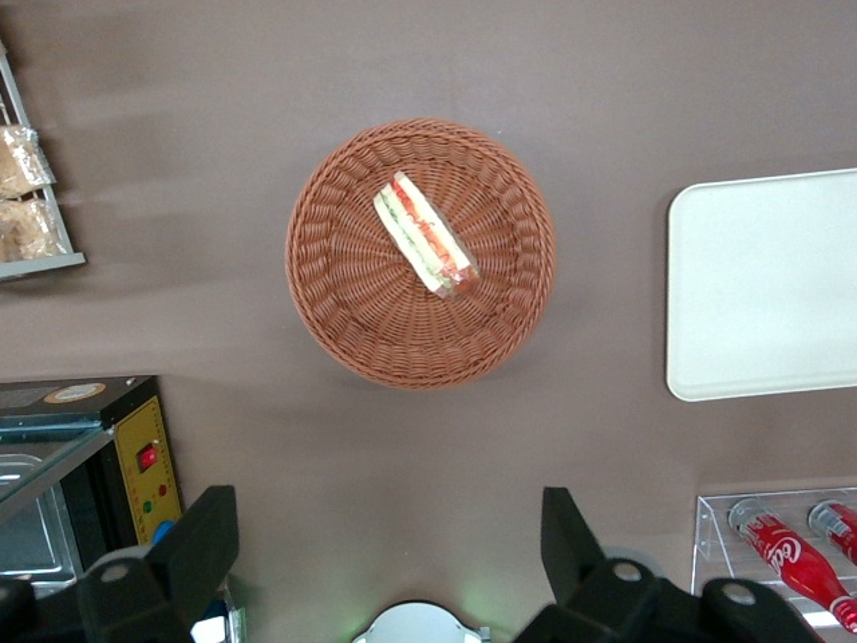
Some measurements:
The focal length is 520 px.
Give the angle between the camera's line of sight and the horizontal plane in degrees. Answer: 76
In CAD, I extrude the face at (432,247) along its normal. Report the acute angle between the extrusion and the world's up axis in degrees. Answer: 40
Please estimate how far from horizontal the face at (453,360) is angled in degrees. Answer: 52
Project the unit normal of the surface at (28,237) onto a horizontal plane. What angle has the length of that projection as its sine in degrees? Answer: 17
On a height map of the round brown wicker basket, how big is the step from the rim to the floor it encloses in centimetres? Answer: 5
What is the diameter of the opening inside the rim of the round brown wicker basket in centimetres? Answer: 27
